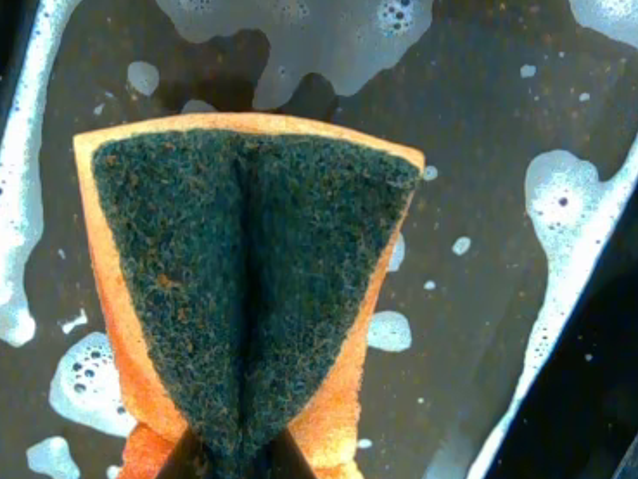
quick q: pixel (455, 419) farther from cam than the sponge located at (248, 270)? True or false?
True
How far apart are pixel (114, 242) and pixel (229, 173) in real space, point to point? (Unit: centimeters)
The distance is about 2.0 cm.
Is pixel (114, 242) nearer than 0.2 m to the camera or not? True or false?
True
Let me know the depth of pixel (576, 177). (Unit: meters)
Depth: 0.170 m.
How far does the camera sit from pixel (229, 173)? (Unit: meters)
Roughly 0.085 m from the viewpoint.
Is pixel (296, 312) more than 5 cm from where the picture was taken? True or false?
True
